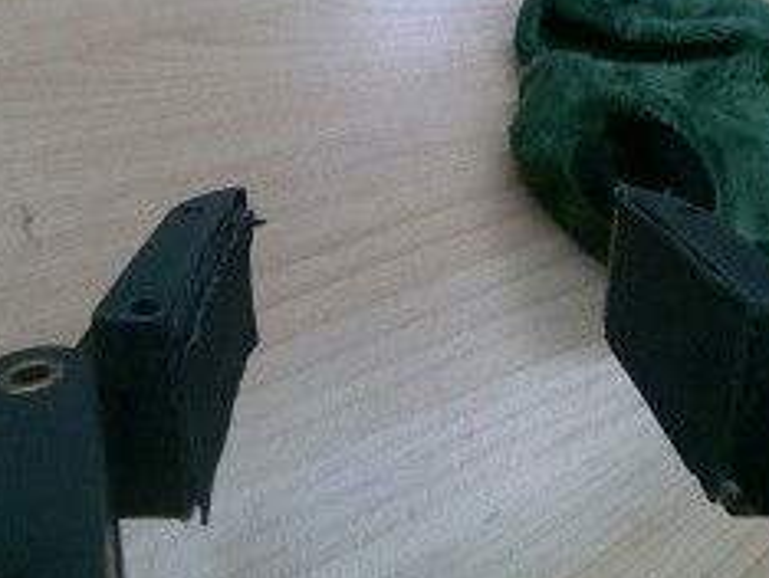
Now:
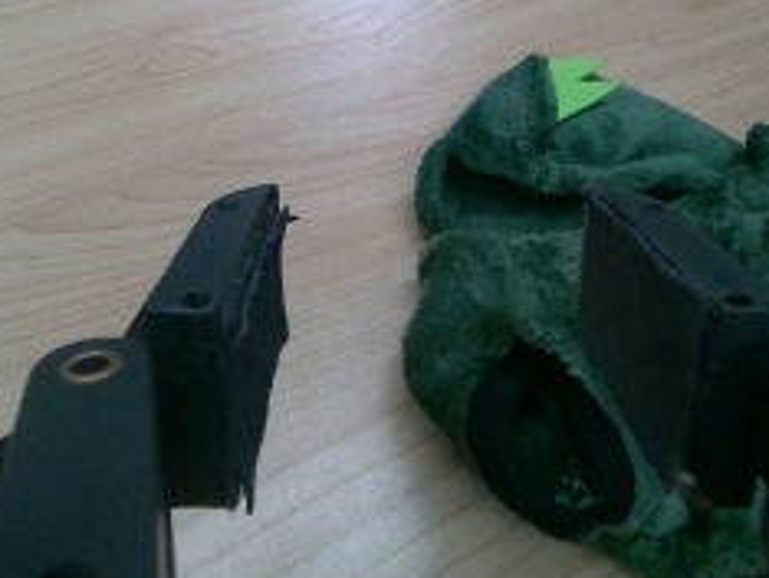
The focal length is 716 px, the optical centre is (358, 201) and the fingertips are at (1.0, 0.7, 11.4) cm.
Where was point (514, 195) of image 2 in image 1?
[600, 43]
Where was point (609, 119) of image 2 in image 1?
out of view
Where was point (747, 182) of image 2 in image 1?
out of view
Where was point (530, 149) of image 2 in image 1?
[616, 2]
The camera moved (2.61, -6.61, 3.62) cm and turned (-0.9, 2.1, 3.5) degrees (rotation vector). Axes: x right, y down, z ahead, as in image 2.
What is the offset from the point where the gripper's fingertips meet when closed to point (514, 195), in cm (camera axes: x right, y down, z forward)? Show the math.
Same point in image 1: (600, 43)
Lens distortion: small
Without the rotation = (600, 43) rotated by (0.9, -2.1, -3.5) degrees = (562, 19)
Disparity in y = 19 − 195 = -176 px
Pixels from centre = 19 − 201 = -182 px
Depth = (focal length × move down − pixels from centre × move ahead) / disparity = (716 × (-6.61) − (-182) × 3.62) / (-176) = (-4732.76 − (-658.84)) / (-176) = -4073.92 / (-176) = 23.1 cm
Right of the camera = (x − centre x) × depth / focal length = (514 − 358) × 23.1 / 716 = 5.0 cm
Down from the camera = (y − centre y) × depth / focal length = (195 − 201) × 23.1 / 716 = -0.2 cm
Offset = (right, down, depth) − fingertips = (5.0, -0.2, 23.1) − (1.0, 0.7, 11.4) = (4.0, -0.9, 11.7) cm
Would closing now pinch that exact spot? no
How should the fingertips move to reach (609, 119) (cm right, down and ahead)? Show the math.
Same point in image 1: out of view, so can't triangulate
Estimated depth ≈ 23.4 cm
Right of the camera = (x − centre x) × depth / focal length = (609 − 358) × 23.4 / 716 = 8.2 cm
Down from the camera = (y − centre y) × depth / focal length = (119 − 201) × 23.4 / 716 = -2.7 cm
Offset = (right, down, depth) − fingertips = (8.2, -2.7, 23.4) − (1.0, 0.7, 11.4) = (7.2, -3.4, 12.0) cm
Would closing now pinch that exact spot? no
